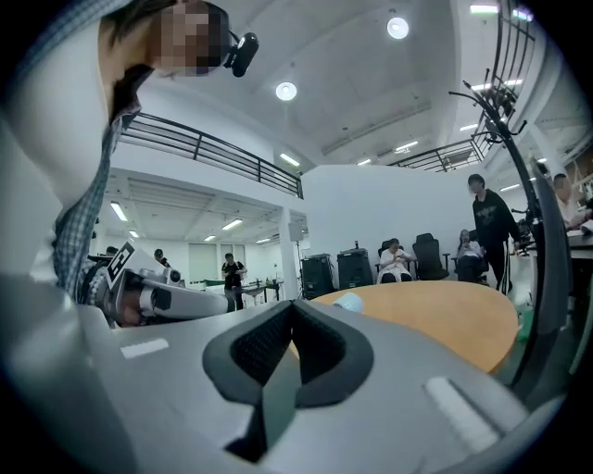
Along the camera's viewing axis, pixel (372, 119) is 3734 mm out.
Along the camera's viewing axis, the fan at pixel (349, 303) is 258 mm out.
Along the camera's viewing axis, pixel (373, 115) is 3533 mm out.
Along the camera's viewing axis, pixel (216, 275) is 5945 mm out.
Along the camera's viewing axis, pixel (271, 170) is 3112 mm out.
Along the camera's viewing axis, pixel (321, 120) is 3852 mm out.
